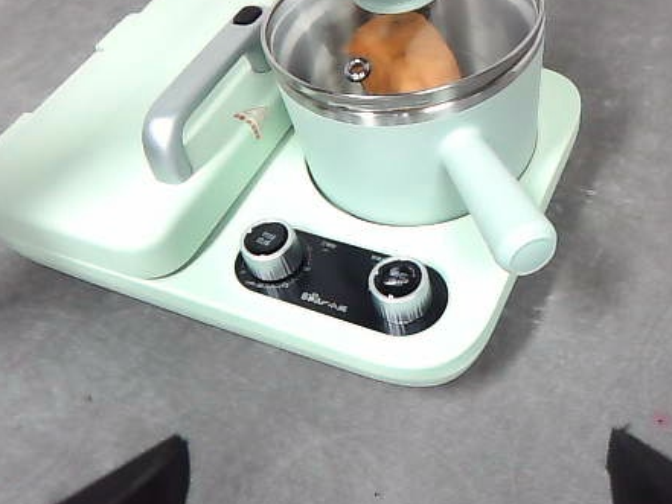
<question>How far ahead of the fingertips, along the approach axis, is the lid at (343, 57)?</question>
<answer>13.0 inches</answer>
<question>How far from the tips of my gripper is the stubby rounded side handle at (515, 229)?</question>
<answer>8.3 inches</answer>
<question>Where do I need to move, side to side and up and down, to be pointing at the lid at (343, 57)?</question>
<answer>left by 1.3 inches, up by 2.1 inches</answer>
